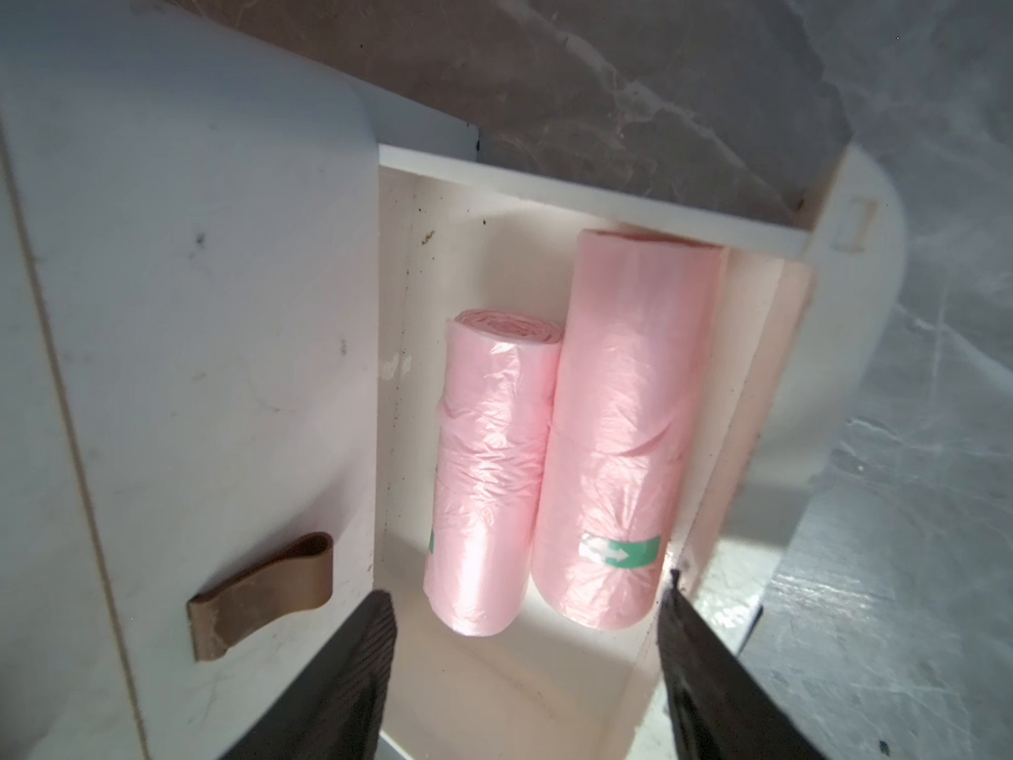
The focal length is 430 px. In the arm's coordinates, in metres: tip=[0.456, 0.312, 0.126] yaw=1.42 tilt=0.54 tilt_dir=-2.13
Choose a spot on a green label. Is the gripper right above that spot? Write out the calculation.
Green label: pixel (618, 552)
Where the gripper would land: (604, 496)
Offset right in the image ≈ 0.006 m
Offset up in the image ≈ -0.019 m
Image right, in the arm's axes = (cos(yaw), sin(yaw)) = (cos(1.42), sin(1.42)) = (0.150, 0.989)
Image up, in the arm's axes = (-sin(yaw), cos(yaw)) = (-0.989, 0.150)
Move = offset right * image right + offset up * image up = 0.006 * (0.150, 0.989) + (-0.019) * (-0.989, 0.150) = (0.020, 0.003) m
New position = tip + move = (0.456, 0.312) + (0.020, 0.003) = (0.476, 0.315) m
Distance to move = sqrt(0.020^2 + 0.003^2) = 0.02022 m
Lined up (within 0.02 m)? 0.02022 >= 0.02, so no
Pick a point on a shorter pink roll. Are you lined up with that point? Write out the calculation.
Shorter pink roll: pixel (492, 460)
Where the gripper would land: (604, 496)
Offset right in the image ≈ -0.044 m
Offset up in the image ≈ 0.001 m
Image right, in the arm's axes = (cos(yaw), sin(yaw)) = (cos(1.42), sin(1.42)) = (0.150, 0.989)
Image up, in the arm's axes = (-sin(yaw), cos(yaw)) = (-0.989, 0.150)
Move = offset right * image right + offset up * image up = -0.044 * (0.150, 0.989) + 0.001 * (-0.989, 0.150) = (-0.008, -0.043) m
New position = tip + move = (0.456, 0.312) + (-0.008, -0.043) = (0.448, 0.269) m
Distance to move = sqrt((-0.008)^2 + (-0.043)^2) = 0.044 m
Lined up (within 0.02 m)? 0.044 >= 0.02, so no
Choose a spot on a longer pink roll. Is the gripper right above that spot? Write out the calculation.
Longer pink roll: pixel (625, 406)
Where the gripper would land: (604, 496)
Offset right in the image ≈ 0.005 m
Offset up in the image ≈ 0.030 m
Image right, in the arm's axes = (cos(yaw), sin(yaw)) = (cos(1.42), sin(1.42)) = (0.150, 0.989)
Image up, in the arm's axes = (-sin(yaw), cos(yaw)) = (-0.989, 0.150)
Move = offset right * image right + offset up * image up = 0.005 * (0.150, 0.989) + 0.030 * (-0.989, 0.150) = (-0.029, 0.009) m
New position = tip + move = (0.456, 0.312) + (-0.029, 0.009) = (0.427, 0.321) m
Distance to move = sqrt((-0.029)^2 + 0.009^2) = 0.030 m
Lined up (within 0.02 m)? 0.030 >= 0.02, so no
